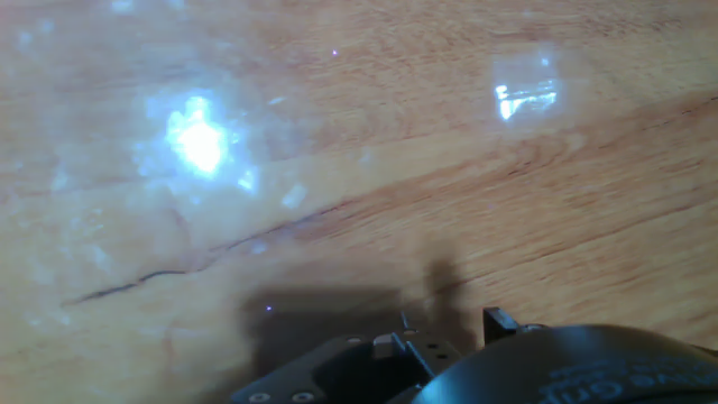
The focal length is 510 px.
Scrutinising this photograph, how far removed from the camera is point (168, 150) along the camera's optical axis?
0.951 feet

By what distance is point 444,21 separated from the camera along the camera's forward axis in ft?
1.109

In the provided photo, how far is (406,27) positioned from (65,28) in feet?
0.649

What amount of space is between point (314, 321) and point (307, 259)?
0.038m

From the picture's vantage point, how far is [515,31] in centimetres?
35.2

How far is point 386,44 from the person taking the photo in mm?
326

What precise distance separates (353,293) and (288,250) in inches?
1.94

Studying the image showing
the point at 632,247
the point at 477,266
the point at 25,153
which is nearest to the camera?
the point at 25,153

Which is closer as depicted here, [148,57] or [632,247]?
[148,57]

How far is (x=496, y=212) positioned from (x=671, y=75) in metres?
0.181

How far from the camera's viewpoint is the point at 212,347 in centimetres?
29.7

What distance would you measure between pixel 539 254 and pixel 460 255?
0.195 feet

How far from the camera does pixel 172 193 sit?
11.43 inches

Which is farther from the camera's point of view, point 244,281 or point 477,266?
point 477,266

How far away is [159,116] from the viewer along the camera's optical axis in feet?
0.947

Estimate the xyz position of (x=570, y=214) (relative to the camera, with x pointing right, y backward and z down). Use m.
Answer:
(0.145, -0.361, 0.008)

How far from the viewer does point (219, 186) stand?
0.976ft

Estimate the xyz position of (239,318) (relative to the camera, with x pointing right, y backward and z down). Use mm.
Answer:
(-75, -301, 67)

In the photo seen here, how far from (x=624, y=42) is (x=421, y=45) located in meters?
0.161

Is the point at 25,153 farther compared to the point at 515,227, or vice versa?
the point at 515,227

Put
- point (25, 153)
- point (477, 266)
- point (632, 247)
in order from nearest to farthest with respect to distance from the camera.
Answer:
point (25, 153)
point (477, 266)
point (632, 247)

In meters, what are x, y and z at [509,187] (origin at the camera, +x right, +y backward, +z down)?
(0.099, -0.349, -0.011)

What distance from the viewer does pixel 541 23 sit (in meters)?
0.358
